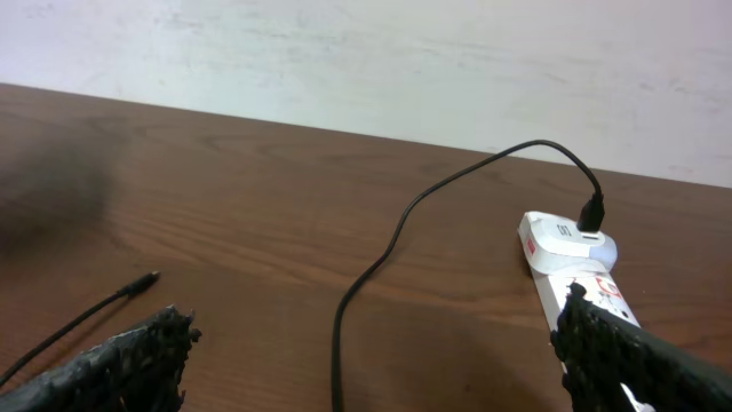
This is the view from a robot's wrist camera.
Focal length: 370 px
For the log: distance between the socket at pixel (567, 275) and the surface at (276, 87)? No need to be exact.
roughly 49 cm

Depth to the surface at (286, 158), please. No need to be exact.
roughly 53 cm

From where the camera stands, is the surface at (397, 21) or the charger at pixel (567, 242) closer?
the charger at pixel (567, 242)

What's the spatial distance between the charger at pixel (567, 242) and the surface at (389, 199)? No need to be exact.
roughly 20 cm

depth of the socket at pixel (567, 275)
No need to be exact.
roughly 31 cm

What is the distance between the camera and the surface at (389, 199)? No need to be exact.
roughly 45 cm

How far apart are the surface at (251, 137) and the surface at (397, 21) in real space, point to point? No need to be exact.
roughly 28 cm

